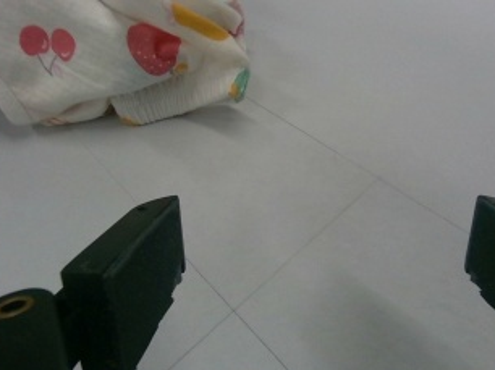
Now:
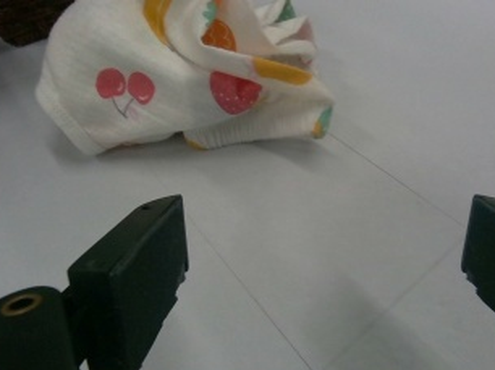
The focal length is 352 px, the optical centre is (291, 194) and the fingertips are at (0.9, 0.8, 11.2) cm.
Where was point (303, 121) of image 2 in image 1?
[221, 83]
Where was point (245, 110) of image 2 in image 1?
[165, 73]
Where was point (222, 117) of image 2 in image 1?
[143, 77]
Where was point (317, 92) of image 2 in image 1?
[233, 51]
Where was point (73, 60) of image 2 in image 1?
out of view
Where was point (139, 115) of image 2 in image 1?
[63, 72]
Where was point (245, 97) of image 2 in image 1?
[164, 56]
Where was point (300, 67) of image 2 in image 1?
[220, 24]
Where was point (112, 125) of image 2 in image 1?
[39, 83]
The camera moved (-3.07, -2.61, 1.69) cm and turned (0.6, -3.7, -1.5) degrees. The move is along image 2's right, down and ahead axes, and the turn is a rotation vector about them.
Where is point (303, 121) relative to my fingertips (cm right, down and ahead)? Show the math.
Match in image 1: (221, 83)
Lens distortion: small
Corrected for the turn = (221, 83) rotated by (-0.6, 3.7, 1.5) degrees = (247, 87)
Disparity in x = 247 - 303 = -56 px
Pixels from centre = 247 - 291 = -44 px
Depth = (focal length * move right - pixels from centre * move ahead) / disparity = (352 * (-3.07) - (-44) * 1.69) / (-56) = (-1080.64 - (-74.36)) / (-56) = -1006.28 / (-56) = 18.0 cm
Right of the camera = (x - centre x) * depth / focal length = (303 - 291) * 18.0 / 352 = 0.6 cm
Down from the camera = (y - centre y) * depth / focal length = (121 - 194) * 18.0 / 352 = -3.7 cm
From the fingertips = (right, down, depth) - fingertips = (0.6, -3.7, 18.0) - (0.9, 0.8, 11.2) = (-0.3, -4.5, 6.8) cm
Would the fingertips close on that exact spot? no
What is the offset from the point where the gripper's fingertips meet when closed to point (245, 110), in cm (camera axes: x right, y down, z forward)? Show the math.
Match in image 1: (165, 73)
Lens distortion: small
Corrected for the turn = (165, 73) rotated by (-0.6, 3.7, 1.5) degrees = (194, 77)
Disparity in x = 194 - 245 = -51 px
Pixels from centre = 194 - 291 = -97 px
Depth = (focal length * move right - pixels from centre * move ahead) / disparity = (352 * (-3.07) - (-97) * 1.69) / (-51) = (-1080.64 - (-163.93)) / (-51) = -916.71 / (-51) = 18.0 cm
Right of the camera = (x - centre x) * depth / focal length = (245 - 291) * 18.0 / 352 = -2.4 cm
Down from the camera = (y - centre y) * depth / focal length = (110 - 194) * 18.0 / 352 = -4.3 cm
From the fingertips = (right, down, depth) - fingertips = (-2.4, -4.3, 18.0) - (0.9, 0.8, 11.2) = (-3.3, -5.1, 6.8) cm
Would the fingertips close on that exact spot? no
